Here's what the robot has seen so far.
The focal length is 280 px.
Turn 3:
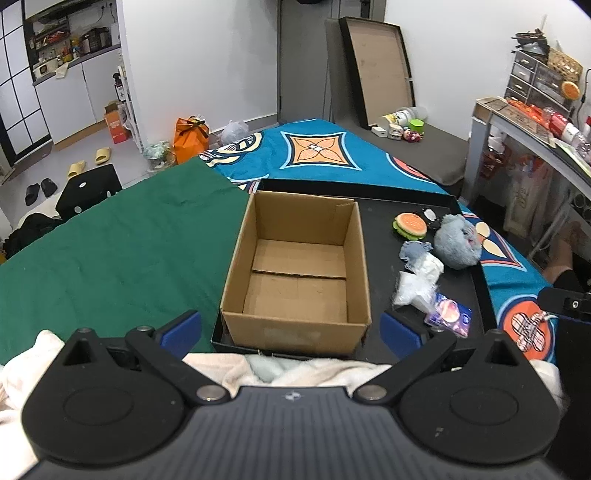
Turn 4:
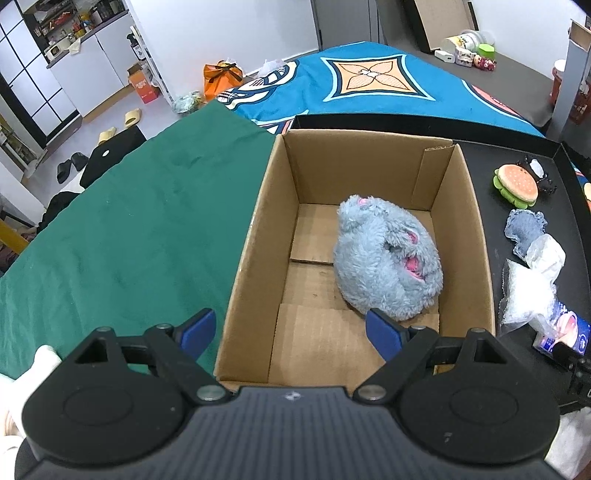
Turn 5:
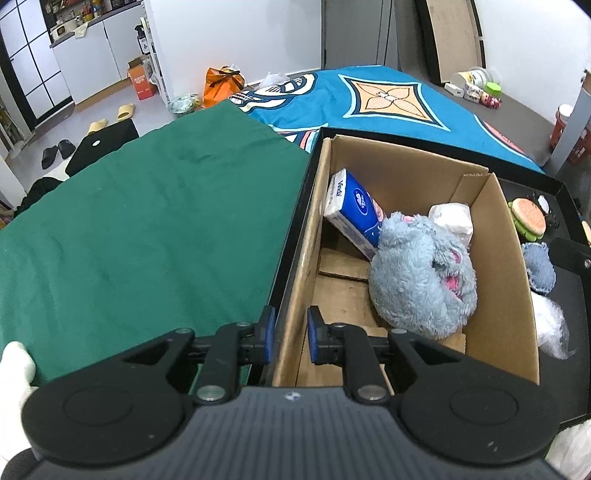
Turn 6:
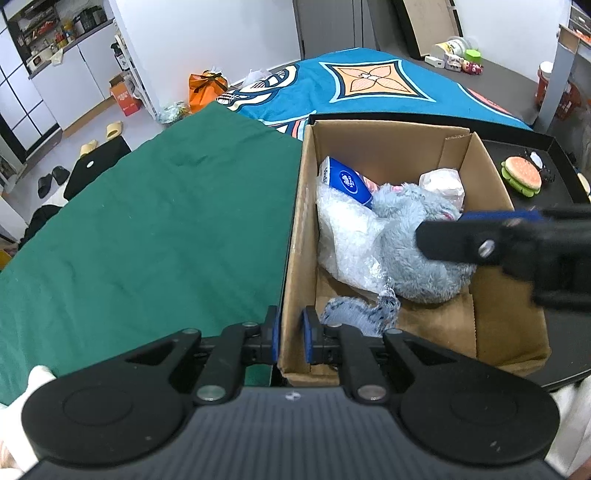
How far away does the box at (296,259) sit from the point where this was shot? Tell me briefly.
Roughly 5.8 inches.
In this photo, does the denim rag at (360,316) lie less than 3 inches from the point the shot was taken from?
no
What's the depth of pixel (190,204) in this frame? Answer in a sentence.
Pixel (190,204) sits about 13.4 inches away.
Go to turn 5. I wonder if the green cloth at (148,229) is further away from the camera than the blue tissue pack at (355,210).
yes
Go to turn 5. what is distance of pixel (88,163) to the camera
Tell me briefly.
Roughly 30.9 inches.
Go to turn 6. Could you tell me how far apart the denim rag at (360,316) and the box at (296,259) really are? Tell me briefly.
2.8 inches or so.
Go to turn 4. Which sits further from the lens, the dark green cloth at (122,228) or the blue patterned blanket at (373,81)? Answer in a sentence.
The blue patterned blanket is further.
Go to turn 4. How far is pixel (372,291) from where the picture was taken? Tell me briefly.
Depth: 7.2 inches.
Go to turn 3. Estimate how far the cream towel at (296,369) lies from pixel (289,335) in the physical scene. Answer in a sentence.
They're about 1.5 inches apart.
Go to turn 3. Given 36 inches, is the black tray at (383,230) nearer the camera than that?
yes
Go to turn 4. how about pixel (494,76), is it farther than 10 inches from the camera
yes
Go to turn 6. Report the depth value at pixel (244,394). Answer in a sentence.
Pixel (244,394) sits about 2.3 inches away.
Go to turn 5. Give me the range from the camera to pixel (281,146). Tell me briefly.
Roughly 14.9 inches from the viewpoint.
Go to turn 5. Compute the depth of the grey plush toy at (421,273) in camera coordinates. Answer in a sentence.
It's roughly 6.7 inches from the lens.
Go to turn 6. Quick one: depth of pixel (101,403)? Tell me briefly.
Depth: 1.8 inches.
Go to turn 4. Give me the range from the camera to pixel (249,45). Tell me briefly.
About 46.7 inches.
